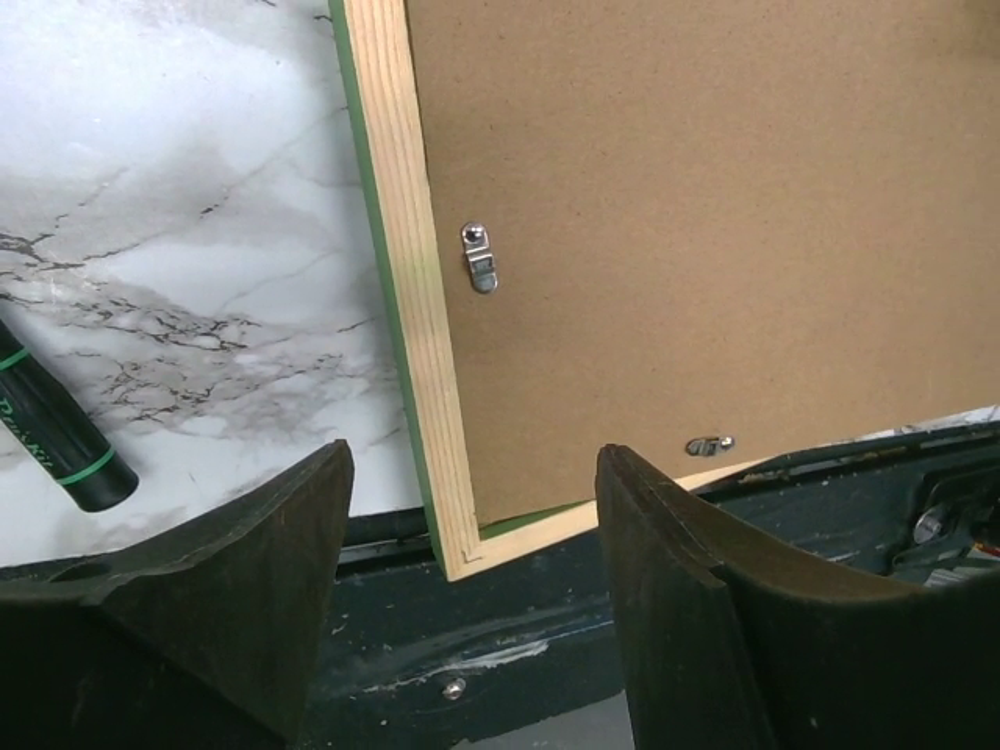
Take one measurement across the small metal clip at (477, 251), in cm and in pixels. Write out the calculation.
True size ~ 2.3 cm
Edge pixels: (470, 222), (488, 292)
Size in pixels = sqrt((488 - 470)**2 + (292 - 222)**2) = 72 px
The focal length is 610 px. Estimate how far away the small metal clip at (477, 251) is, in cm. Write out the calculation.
Distance from the camera = focal length * true size / size in pixels = 610 * 2.3 / 72 = 19.5 cm
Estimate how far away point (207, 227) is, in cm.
17.2
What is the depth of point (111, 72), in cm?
15.0
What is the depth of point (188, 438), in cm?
19.4
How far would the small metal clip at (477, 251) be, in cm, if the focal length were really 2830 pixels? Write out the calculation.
Distance from the camera = focal length * true size / size in pixels = 2830 * 2.3 / 72 = 90.4 cm
